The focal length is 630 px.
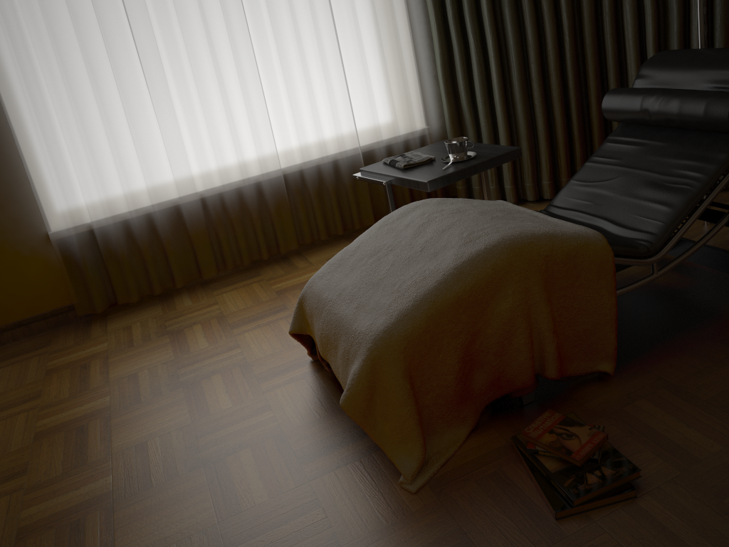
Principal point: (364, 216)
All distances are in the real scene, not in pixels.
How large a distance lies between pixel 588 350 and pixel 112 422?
1.62 m

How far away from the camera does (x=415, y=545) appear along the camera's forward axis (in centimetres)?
145

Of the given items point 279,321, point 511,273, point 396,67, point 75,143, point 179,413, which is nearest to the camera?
point 511,273

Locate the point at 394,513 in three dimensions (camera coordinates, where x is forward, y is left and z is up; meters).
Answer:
(1.55, -0.07, -0.73)

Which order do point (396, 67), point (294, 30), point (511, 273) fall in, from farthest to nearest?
point (396, 67), point (294, 30), point (511, 273)

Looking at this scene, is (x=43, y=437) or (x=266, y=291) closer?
(x=43, y=437)

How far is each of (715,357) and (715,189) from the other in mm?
530

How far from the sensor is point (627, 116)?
2.36 metres

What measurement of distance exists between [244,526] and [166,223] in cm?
185

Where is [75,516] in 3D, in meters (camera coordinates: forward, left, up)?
(1.78, 0.82, -0.85)

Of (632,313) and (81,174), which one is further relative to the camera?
(81,174)

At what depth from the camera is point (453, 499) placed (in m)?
1.56

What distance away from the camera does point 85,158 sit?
295 centimetres

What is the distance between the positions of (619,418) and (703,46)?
1.64m

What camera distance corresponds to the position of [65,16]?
2821mm

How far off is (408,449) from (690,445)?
0.70 m

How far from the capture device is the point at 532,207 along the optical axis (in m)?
3.44

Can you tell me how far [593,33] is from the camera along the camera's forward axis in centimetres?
316

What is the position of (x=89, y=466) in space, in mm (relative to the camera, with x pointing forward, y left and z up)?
(1990, 871, -789)

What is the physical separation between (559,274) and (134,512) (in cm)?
136

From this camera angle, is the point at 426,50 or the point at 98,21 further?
the point at 426,50

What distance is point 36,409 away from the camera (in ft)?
7.89

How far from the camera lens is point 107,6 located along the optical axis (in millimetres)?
2869
